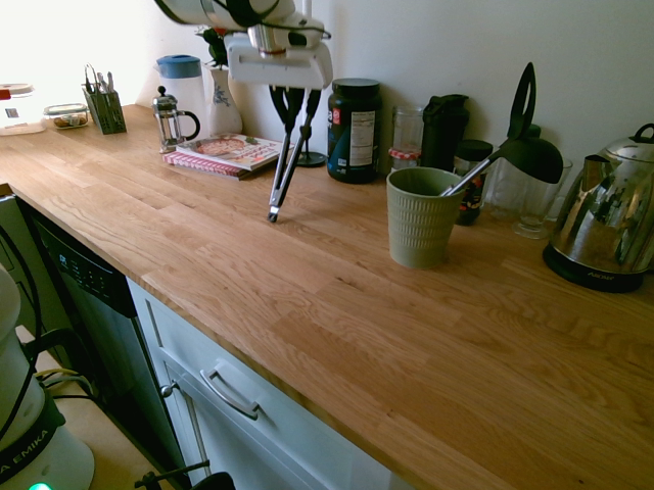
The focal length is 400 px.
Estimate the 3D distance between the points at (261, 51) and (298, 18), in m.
0.086
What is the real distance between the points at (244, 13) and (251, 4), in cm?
1.5
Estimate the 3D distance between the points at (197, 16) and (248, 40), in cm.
12.9
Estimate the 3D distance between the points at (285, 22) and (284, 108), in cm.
16.9
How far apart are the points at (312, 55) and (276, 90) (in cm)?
11.6
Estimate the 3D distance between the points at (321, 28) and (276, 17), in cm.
7.6
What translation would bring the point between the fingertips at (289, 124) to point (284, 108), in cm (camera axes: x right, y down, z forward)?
-0.7, -2.0, -3.5
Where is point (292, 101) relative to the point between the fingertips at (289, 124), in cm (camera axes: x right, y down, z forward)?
1.1, -2.8, -5.1
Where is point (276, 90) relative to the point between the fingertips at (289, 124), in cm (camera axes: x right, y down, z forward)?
-2.0, -4.6, -6.1
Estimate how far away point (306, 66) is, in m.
0.695
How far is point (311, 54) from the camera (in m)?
0.670
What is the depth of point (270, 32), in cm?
64.7
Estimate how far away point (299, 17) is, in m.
0.660
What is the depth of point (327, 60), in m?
0.684
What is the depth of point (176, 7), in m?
0.585
